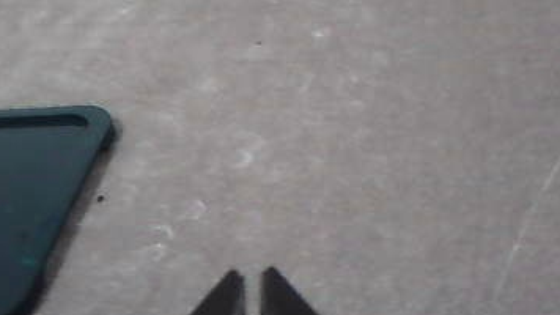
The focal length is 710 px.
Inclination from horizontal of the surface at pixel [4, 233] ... 1 degree
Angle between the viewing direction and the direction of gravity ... 53 degrees
